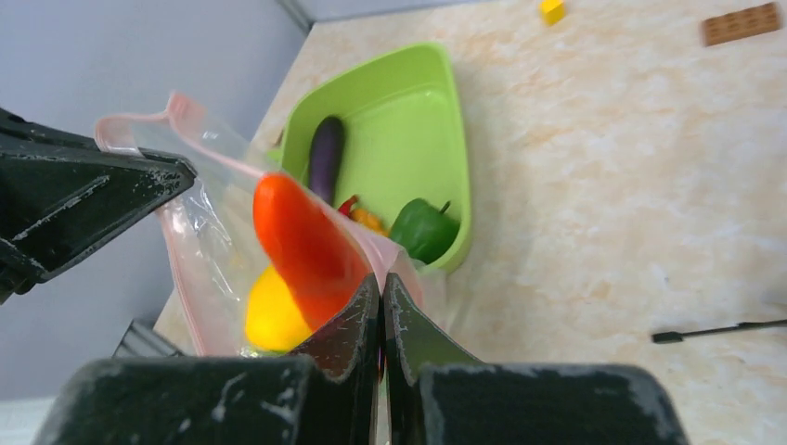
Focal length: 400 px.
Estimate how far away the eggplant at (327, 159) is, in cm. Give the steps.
True span ~ 5.0 cm
Edges: (309, 156), (341, 162)
Span in pixels = sqrt((341 - 309)**2 + (162 - 156)**2) = 33 px
Distance from the camera = focal length * true span / span in pixels = 400 * 5.0 / 33 = 60.6 cm
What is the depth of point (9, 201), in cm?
18.1
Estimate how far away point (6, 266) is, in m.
0.18
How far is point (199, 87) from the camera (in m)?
0.76
